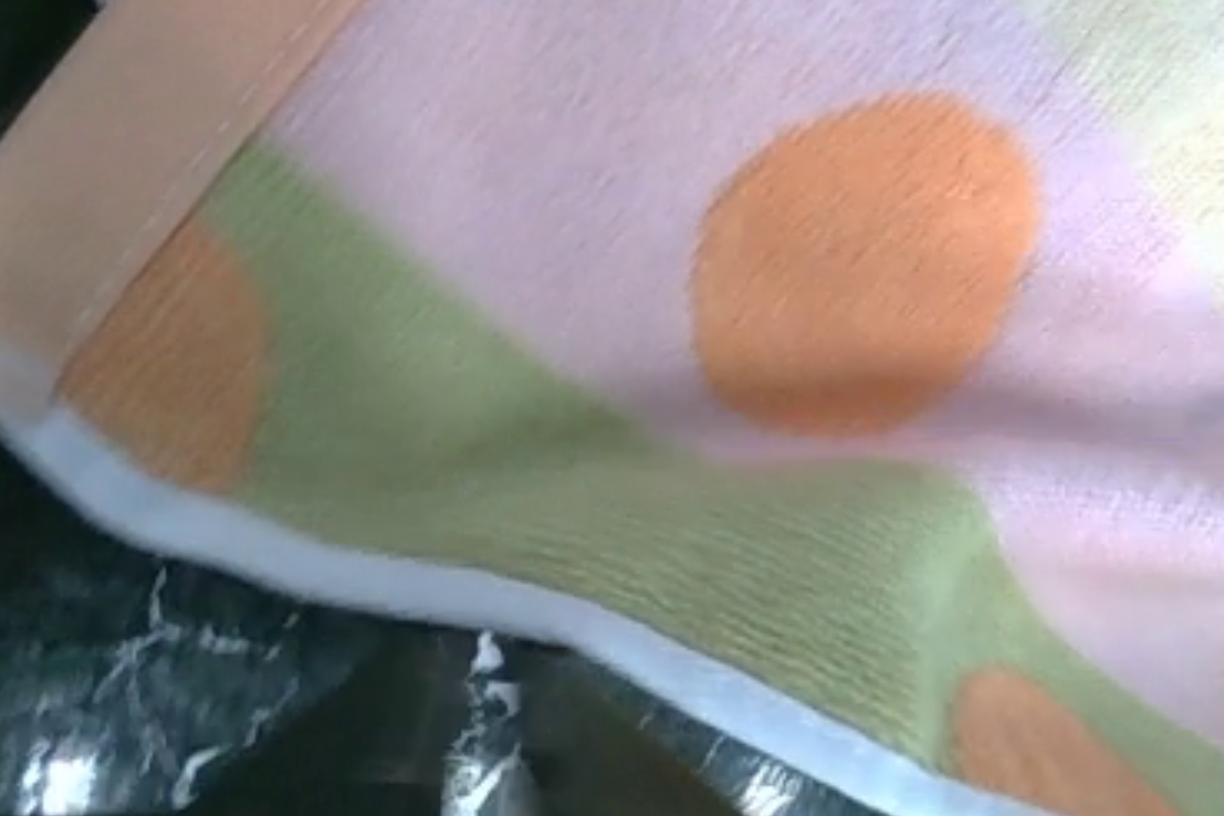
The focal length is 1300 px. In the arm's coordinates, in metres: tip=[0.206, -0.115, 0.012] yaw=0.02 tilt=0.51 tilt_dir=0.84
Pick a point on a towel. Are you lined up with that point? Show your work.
Towel: at (820, 187)
Going straight down, the gripper lands at: (482, 617)
Offset right in the picture ≈ 0.039 m
Offset up in the picture ≈ 0.047 m
Picture right, in the arm's axes = (cos(yaw), sin(yaw)) = (cos(0.02), sin(0.02)) = (1.000, 0.020)
Picture up, in the arm's axes = (-sin(yaw), cos(yaw)) = (-0.020, 1.000)
Move = offset right * picture right + offset up * picture up = 0.039 * (1.000, 0.020) + 0.047 * (-0.020, 1.000) = (0.038, 0.048) m
Target = tip + move = (0.206, -0.115) + (0.038, 0.048) = (0.244, -0.067) m
Length of the move = sqrt(0.038^2 + 0.048^2) = 0.061 m
Lined up (within 0.02 m)? 0.061 >= 0.02, so no
